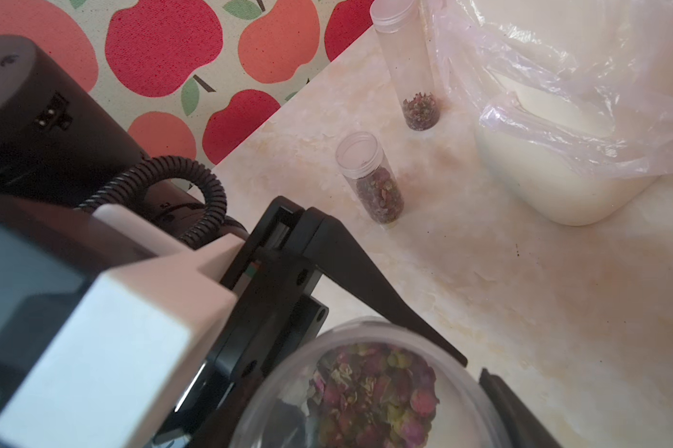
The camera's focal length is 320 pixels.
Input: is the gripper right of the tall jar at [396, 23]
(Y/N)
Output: N
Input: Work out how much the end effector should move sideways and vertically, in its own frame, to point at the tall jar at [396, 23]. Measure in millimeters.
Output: right: 28; up: 104
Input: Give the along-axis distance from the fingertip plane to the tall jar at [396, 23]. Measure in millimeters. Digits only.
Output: 357
